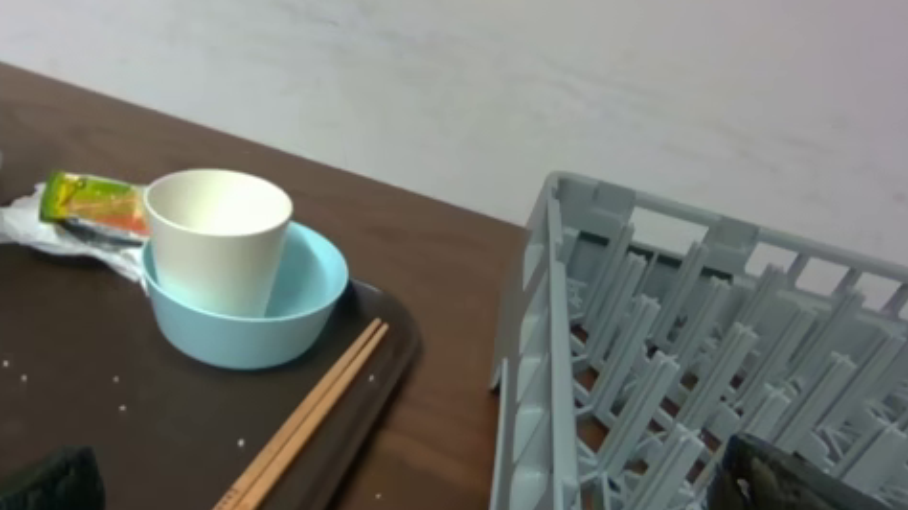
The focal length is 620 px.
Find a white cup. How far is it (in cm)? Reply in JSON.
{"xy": [217, 209], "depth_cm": 34.9}
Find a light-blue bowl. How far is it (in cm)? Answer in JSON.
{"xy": [225, 342], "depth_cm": 32.8}
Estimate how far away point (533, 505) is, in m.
0.213
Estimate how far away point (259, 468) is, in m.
0.292
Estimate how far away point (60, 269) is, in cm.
39.1
